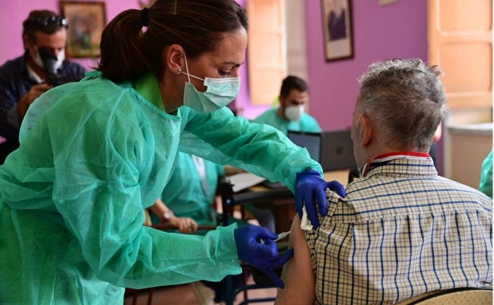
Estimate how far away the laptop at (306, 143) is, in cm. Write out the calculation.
Edges: (287, 136), (321, 136)
Physical span ~ 16.8 cm
Span in pixels = 321 - 287 = 34 px
Focal length ~ 500 px
Distance = focal length * physical span / span in pixels = 500 * 16.8 / 34 = 247.1 cm
